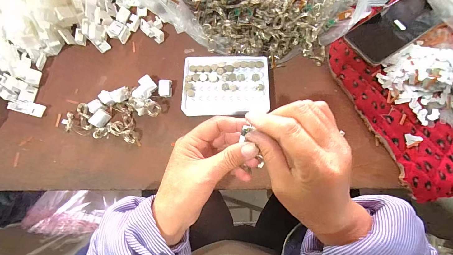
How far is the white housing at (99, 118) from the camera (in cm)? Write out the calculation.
Endpoints: (106, 111), (93, 125)
True size ~ 3.0 cm
Size in pixels = sqrt((106 - 93)**2 + (125 - 111)**2) = 19 px
Focal length ~ 220 px
Depth = focal length * true size / size in pixels = 220 * 3.0 / 19 = 34.7 cm
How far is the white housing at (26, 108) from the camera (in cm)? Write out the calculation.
Endpoints: (8, 102), (44, 112)
True size ~ 6.2 cm
Size in pixels = sqrt((44 - 8)**2 + (112 - 102)**2) = 37 px
Depth = focal length * true size / size in pixels = 220 * 6.2 / 37 = 36.9 cm
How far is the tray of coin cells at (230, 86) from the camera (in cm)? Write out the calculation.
Endpoints: (182, 86), (269, 86)
True size ~ 13.5 cm
Size in pixels = 269 - 182 = 87 px
Depth = focal length * true size / size in pixels = 220 * 13.5 / 87 = 34.1 cm
